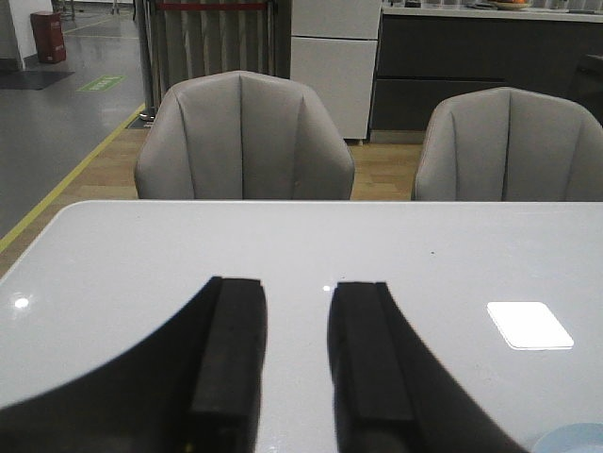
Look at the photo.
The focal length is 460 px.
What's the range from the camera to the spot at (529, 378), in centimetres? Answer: roughly 50.8cm
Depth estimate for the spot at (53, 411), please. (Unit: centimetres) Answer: roughly 6.2cm
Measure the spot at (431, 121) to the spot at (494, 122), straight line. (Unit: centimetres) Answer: roughly 14.0cm
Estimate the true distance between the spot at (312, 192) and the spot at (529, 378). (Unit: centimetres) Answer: roughly 66.2cm
